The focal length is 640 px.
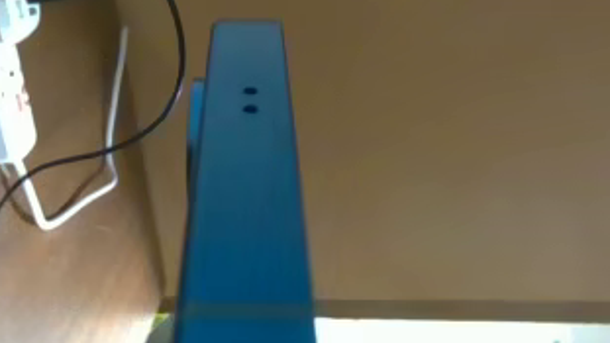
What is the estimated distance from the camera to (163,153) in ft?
3.174

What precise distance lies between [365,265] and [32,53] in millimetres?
592

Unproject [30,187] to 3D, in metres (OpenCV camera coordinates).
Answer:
(-0.261, 0.015, 0.581)

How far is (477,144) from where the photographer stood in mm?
905

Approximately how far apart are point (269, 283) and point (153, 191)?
938 mm

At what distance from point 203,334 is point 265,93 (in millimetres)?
58

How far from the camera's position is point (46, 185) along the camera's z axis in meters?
0.628

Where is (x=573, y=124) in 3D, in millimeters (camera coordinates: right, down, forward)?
(354, -64, 886)

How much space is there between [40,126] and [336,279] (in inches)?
21.57

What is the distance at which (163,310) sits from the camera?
1.024 meters

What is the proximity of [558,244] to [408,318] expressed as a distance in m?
0.244

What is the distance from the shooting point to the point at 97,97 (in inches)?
30.49

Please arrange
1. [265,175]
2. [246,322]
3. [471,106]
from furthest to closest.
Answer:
[471,106] > [265,175] > [246,322]

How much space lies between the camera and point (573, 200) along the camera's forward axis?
0.930m

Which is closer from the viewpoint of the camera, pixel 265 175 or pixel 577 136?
pixel 265 175

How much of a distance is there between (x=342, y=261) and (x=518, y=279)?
26.0cm

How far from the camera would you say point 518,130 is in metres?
0.894

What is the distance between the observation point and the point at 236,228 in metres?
0.094

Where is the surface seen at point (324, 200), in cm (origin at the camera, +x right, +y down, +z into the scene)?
(2.6, 4.3, 95.8)

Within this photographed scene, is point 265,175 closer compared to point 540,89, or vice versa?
point 265,175

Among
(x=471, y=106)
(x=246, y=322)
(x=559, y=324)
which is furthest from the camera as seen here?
(x=559, y=324)

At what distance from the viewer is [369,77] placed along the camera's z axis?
34.57 inches

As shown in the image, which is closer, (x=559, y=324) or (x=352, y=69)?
(x=352, y=69)
